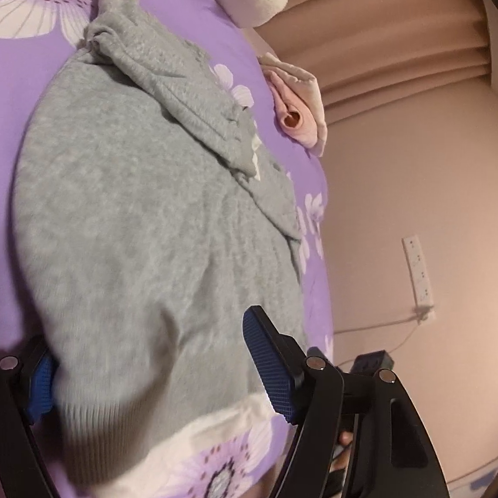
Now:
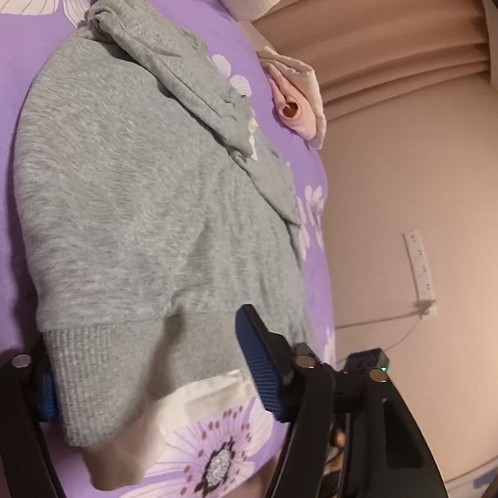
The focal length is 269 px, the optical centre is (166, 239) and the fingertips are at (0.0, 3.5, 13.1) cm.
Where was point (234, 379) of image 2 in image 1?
[235, 411]
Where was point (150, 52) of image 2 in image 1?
[154, 77]
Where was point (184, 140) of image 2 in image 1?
[188, 170]
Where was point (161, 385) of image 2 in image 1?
[168, 426]
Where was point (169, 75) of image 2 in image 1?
[174, 100]
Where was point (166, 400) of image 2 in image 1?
[172, 439]
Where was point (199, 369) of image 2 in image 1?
[205, 405]
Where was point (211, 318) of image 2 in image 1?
[216, 356]
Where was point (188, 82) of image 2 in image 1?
[192, 106]
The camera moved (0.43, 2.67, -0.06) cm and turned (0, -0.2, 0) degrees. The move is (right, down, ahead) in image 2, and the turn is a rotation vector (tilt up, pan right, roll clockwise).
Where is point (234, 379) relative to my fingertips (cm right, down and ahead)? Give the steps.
Match in image 1: (235, 411)
Lens distortion: too large to triangulate
Depth ≈ 15.3 cm
Right of the camera ≈ 4.4 cm
Down from the camera ≈ 9.0 cm
Offset = (right, down, depth) − fingertips = (4.4, 9.0, 15.3) − (0.0, 3.5, 13.1) = (4.4, 5.5, 2.2) cm
Would closing now pinch that exact spot? no
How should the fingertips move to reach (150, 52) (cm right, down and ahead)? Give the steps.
Match in image 1: (154, 77)
Lens distortion: too large to triangulate
Depth ≈ 18.1 cm
Right of the camera ≈ -1.3 cm
Down from the camera ≈ -15.3 cm
Offset = (right, down, depth) − fingertips = (-1.3, -15.3, 18.1) − (0.0, 3.5, 13.1) = (-1.3, -18.8, 5.0) cm
Would closing now pinch that exact spot? no
